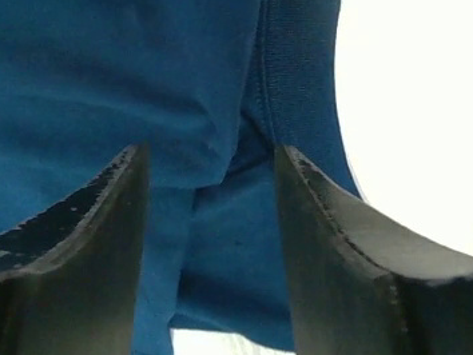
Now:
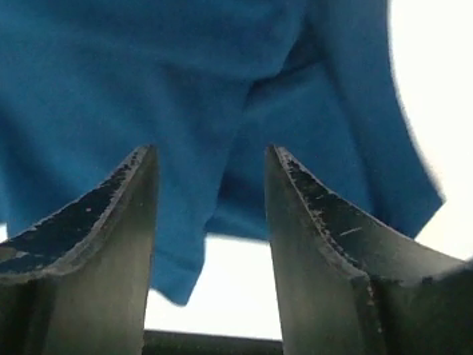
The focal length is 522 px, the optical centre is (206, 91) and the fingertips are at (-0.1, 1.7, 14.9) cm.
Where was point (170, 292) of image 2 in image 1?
out of view
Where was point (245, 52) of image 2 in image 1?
[184, 163]
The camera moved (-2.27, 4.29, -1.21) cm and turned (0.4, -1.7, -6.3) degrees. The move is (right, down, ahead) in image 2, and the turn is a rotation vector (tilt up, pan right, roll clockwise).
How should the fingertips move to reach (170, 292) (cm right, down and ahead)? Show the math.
In image 1: out of view, so can't triangulate
Estimated depth: about 27.2 cm
Right of the camera = (x - centre x) * depth / focal length = (170 - 206) * 27.2 / 522 = -1.9 cm
Down from the camera = (y - centre y) * depth / focal length = (292 - 91) * 27.2 / 522 = 10.5 cm
From the fingertips = (right, down, depth) - fingertips = (-1.9, 10.5, 27.2) - (-0.1, 1.7, 14.9) = (-1.8, 8.8, 12.3) cm
Would closing now pinch that exact spot? no
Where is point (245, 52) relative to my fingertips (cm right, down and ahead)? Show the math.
In image 1: (184, 163)
Lens distortion: small
Without the rotation = (184, 163) rotated by (-0.4, 1.7, 6.3) degrees = (191, 165)
Parallax in y = 165 - 52 = 113 px
Pixels from centre = 165 - 91 = 74 px
Depth = (focal length * move down - pixels from centre * move ahead) / parallax = (522 * 4.29 - 74 * (-1.21)) / 113 = (2239.38 - (-89.54)) / 113 = 2328.92 / 113 = 20.6 cm
Right of the camera = (x - centre x) * depth / focal length = (245 - 206) * 20.6 / 522 = 1.5 cm
Down from the camera = (y - centre y) * depth / focal length = (52 - 91) * 20.6 / 522 = -1.5 cm
From the fingertips = (right, down, depth) - fingertips = (1.5, -1.5, 20.6) - (-0.1, 1.7, 14.9) = (1.6, -3.2, 5.7) cm
Would closing now pinch that exact spot? no
